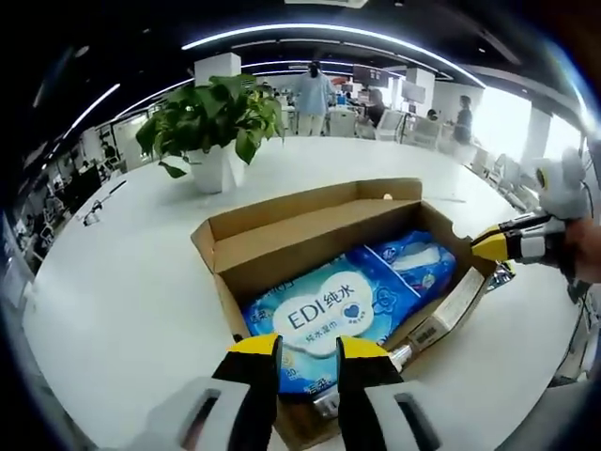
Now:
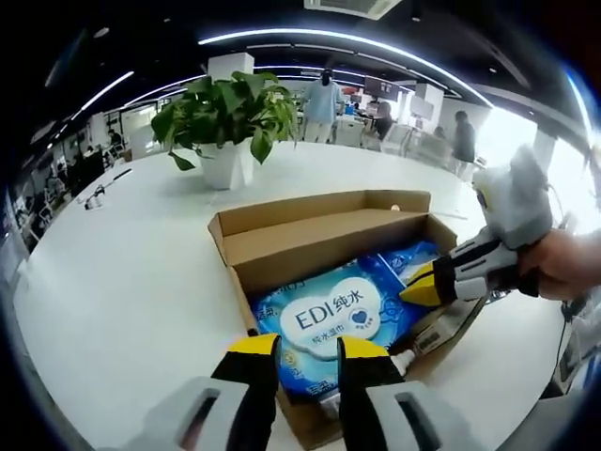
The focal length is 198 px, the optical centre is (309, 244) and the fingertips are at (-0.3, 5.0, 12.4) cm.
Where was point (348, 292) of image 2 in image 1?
[339, 287]
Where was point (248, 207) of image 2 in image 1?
[239, 209]
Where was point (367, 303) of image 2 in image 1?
[359, 297]
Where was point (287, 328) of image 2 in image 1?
[281, 329]
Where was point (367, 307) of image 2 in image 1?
[359, 301]
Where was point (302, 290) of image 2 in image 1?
[292, 290]
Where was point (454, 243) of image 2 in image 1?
[451, 230]
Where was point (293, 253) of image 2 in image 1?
[282, 252]
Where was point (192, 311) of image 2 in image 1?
[186, 318]
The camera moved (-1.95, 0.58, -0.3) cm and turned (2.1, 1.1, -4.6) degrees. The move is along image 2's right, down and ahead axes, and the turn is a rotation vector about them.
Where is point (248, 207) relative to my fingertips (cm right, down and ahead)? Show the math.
In image 1: (239, 209)
Lens distortion: too large to triangulate
Depth by eye ≈ 29.8 cm
Right of the camera ≈ -9.7 cm
Down from the camera ≈ -5.9 cm
Offset = (right, down, depth) − fingertips = (-9.7, -5.9, 29.8) − (-0.3, 5.0, 12.4) = (-9.4, -10.9, 17.4) cm
Between the fingers? no
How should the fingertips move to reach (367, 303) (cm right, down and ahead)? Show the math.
In image 1: (359, 297)
Lens distortion: too large to triangulate
Depth by eye ≈ 19.8 cm
Right of the camera ≈ 6.1 cm
Down from the camera ≈ 6.3 cm
Offset = (right, down, depth) − fingertips = (6.1, 6.3, 19.8) − (-0.3, 5.0, 12.4) = (6.4, 1.3, 7.4) cm
Between the fingers? no
